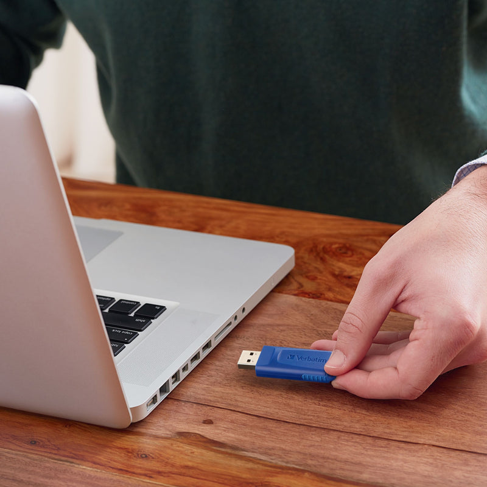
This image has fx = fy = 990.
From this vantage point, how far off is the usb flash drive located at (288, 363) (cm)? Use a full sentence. From where the picture was taken, the usb flash drive located at (288, 363) is about 59.9 centimetres away.
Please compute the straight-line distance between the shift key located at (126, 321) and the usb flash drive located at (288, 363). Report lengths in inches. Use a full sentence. A string stretched from the shift key located at (126, 321) to the usb flash drive located at (288, 363) would measure 4.4 inches.
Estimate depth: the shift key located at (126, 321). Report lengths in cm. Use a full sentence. Relative to the camera, the shift key located at (126, 321) sits at a depth of 63.8 centimetres.
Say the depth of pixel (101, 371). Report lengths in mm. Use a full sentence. Measured from the camera, pixel (101, 371) is 534 millimetres away.
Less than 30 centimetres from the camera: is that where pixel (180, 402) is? nope
